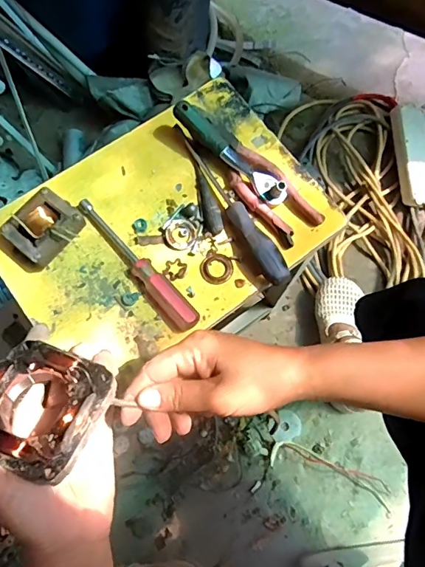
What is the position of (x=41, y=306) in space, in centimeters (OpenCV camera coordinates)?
(-17.1, 2.3, 45.0)

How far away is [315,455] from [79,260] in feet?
1.924

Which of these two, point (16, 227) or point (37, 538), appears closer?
point (37, 538)

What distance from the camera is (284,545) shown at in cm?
76.8

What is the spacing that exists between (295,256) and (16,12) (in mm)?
777

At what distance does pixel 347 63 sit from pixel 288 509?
1037 mm

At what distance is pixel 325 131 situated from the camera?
1.004 m

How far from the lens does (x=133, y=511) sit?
79.4 cm

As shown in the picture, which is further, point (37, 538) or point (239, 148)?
point (239, 148)

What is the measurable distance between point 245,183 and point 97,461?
12.19 inches

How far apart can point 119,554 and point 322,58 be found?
121.4 cm

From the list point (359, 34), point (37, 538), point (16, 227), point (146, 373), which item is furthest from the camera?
point (359, 34)

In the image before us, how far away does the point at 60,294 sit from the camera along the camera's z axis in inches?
17.97

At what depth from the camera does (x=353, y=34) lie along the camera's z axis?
113.5 cm

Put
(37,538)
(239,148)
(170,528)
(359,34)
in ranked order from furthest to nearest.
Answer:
(359,34), (170,528), (239,148), (37,538)

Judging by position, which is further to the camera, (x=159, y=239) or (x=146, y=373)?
(x=159, y=239)

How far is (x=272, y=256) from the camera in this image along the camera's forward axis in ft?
1.464

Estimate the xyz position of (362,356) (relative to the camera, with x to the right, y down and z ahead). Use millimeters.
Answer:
(111, 55, 335)

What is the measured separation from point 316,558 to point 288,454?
6.60 inches

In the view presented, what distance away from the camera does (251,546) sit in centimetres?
77.3

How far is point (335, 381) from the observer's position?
0.329 meters

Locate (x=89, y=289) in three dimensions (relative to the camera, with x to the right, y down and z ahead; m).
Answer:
(-0.125, 0.006, 0.460)

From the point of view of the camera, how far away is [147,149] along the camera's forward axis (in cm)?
50.7
